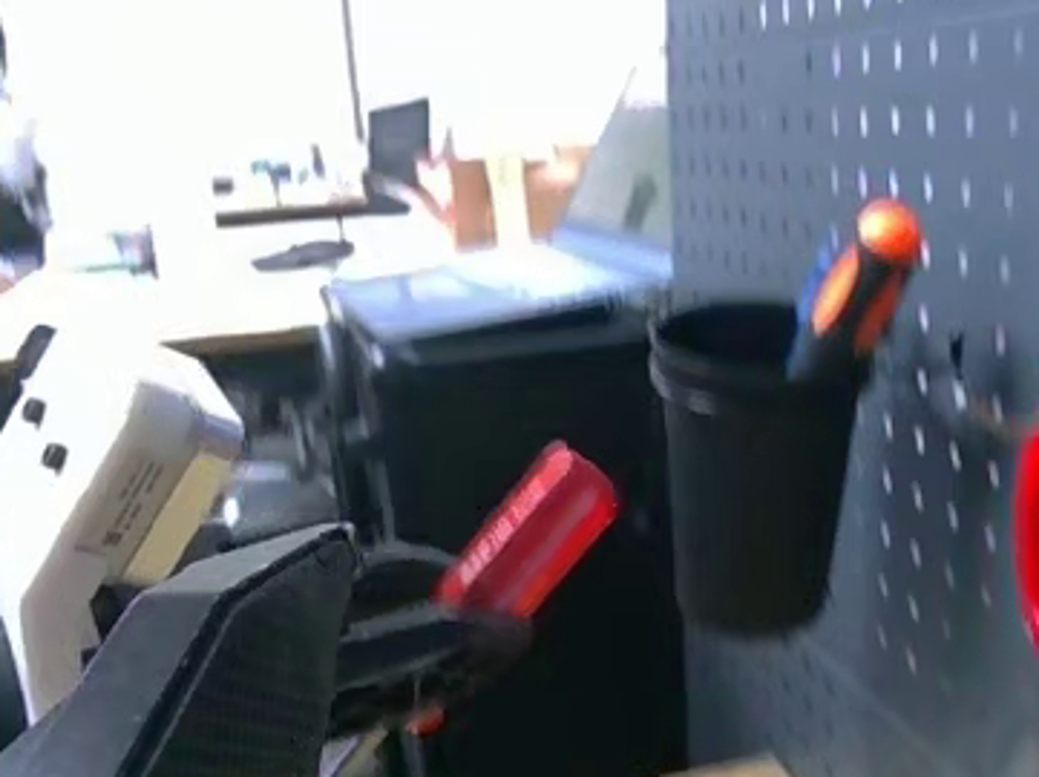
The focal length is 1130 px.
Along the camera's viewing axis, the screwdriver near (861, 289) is 14.3 in out.
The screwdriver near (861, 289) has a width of 1.0 in.
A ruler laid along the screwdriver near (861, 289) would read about 2.5 in.
